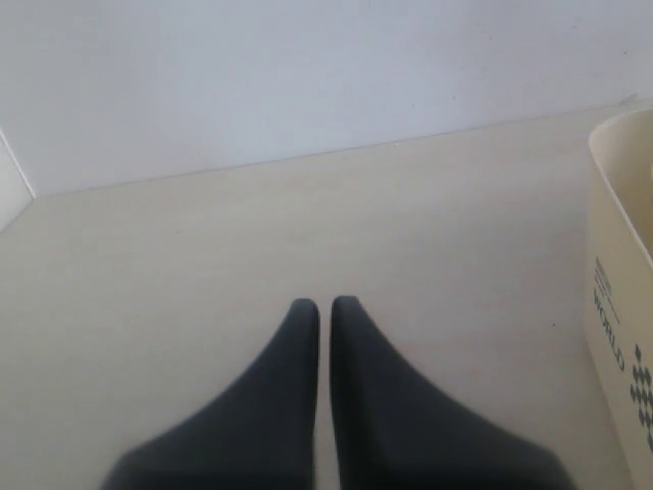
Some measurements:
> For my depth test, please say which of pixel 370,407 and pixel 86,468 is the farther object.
pixel 86,468
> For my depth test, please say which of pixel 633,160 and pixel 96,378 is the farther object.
pixel 96,378
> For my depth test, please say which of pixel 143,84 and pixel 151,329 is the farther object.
pixel 143,84
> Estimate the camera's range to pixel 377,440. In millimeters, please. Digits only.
62
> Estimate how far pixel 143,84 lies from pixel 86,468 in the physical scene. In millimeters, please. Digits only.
470
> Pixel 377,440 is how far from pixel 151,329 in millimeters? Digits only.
418
